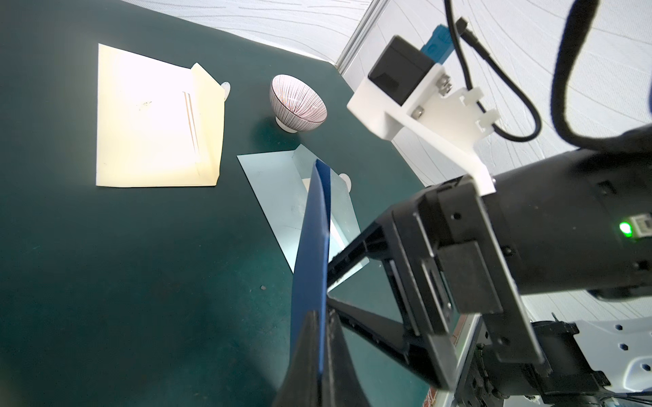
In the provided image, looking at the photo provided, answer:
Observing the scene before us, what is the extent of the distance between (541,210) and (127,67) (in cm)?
45.1

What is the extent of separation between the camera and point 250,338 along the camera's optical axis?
22.2 cm

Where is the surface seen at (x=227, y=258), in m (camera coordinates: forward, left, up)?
(0.249, 0.104, -0.065)

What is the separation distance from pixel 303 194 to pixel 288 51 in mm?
453

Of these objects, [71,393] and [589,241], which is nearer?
[589,241]

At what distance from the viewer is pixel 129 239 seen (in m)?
0.212

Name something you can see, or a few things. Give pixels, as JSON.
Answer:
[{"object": "raised dark blue paper envelope", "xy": [312, 247]}]

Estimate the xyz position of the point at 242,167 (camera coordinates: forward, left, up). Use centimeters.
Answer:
(32.7, 11.4, 3.8)

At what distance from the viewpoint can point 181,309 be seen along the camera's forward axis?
0.205m

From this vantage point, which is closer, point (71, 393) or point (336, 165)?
point (71, 393)

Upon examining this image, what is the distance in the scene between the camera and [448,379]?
0.089 meters

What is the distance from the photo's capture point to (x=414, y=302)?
0.094 metres

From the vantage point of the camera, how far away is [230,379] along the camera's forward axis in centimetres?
19.8

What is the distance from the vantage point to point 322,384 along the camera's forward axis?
0.203 ft

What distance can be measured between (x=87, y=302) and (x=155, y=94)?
0.251 metres

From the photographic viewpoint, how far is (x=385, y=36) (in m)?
0.683

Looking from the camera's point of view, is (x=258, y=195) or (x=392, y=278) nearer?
(x=392, y=278)

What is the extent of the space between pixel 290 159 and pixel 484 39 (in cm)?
53.6
